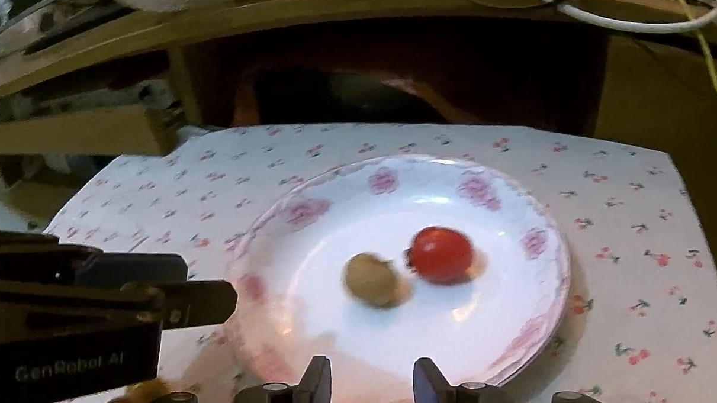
Is the white floral plate at (483,329) down or up from the red fruit at (440,254), going by the image?
=> down
Assuming the camera doesn't move, which way should the white floral plate at (483,329) be pushed sideways so it sits in the horizontal centre of the image?
=> left
Does the red fruit at (440,254) measure over 2in across? Yes or no?
=> no
